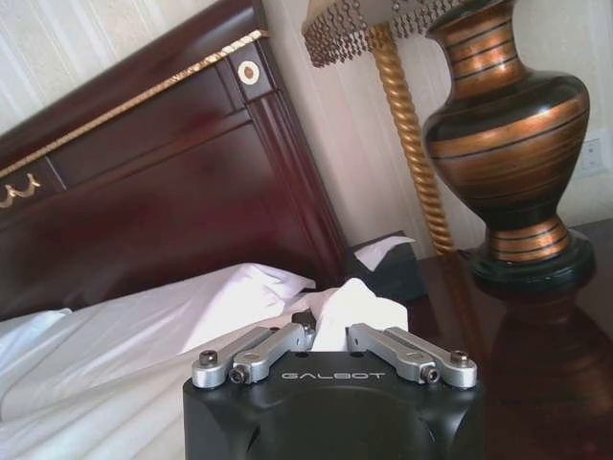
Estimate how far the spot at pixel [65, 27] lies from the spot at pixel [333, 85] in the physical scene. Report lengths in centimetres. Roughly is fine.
67 centimetres
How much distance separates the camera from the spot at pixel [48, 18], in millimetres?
893 millimetres
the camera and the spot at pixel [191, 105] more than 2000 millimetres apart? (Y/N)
N
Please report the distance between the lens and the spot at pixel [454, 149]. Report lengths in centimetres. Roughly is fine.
49 centimetres
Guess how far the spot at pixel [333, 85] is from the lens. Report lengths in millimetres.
794 millimetres
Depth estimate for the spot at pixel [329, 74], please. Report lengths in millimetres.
789 millimetres
